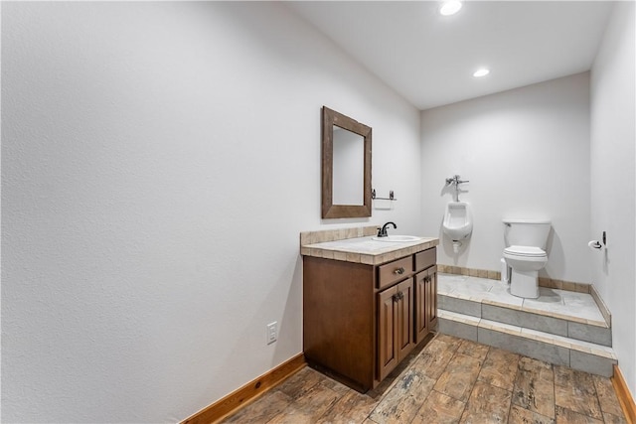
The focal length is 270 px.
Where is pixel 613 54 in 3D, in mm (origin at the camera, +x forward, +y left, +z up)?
(1825, -1976, 1056)

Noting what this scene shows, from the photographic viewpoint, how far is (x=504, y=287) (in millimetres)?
2865

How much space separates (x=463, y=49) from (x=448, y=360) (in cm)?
248

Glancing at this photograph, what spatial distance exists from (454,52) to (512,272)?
83.0 inches

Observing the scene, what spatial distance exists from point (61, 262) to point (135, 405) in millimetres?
670

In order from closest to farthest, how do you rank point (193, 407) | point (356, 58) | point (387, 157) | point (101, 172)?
1. point (101, 172)
2. point (193, 407)
3. point (356, 58)
4. point (387, 157)

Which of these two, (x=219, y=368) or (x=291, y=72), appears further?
(x=291, y=72)

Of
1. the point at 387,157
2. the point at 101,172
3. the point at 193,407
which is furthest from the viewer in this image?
the point at 387,157

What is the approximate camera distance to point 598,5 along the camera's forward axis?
1.80 metres

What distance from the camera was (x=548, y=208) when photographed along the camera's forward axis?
292 cm

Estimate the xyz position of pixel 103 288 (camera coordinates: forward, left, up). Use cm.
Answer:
(106, 83, -30)

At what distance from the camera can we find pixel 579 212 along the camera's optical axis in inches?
109

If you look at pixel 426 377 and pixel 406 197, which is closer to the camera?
pixel 426 377

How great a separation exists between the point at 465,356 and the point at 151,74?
260 cm

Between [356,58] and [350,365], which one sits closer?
[350,365]

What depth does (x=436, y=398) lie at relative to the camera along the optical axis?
5.12 feet

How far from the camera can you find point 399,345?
71.2 inches

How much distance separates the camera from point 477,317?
7.85 ft

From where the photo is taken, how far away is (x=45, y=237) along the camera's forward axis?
0.94 metres

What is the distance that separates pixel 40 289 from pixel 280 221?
1108 mm

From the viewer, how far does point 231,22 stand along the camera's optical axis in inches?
58.9

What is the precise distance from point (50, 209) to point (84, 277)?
27cm

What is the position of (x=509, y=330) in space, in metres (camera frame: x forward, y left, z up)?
(2.16, -1.51, -0.93)
